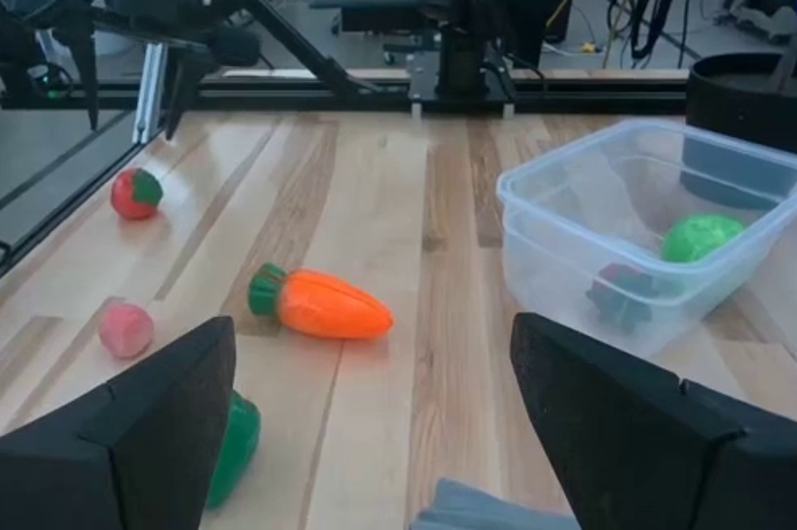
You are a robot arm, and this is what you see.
Operator: Relative to the gripper, how far over to the left or right is the green ball at pixel (702, 231), in inches? Roughly is fine. Positive means right.
Robot: 9
Operator: What distance separates the green ball at pixel (702, 231) from the camera, in inches? Roughly is fine.
Robot: 13
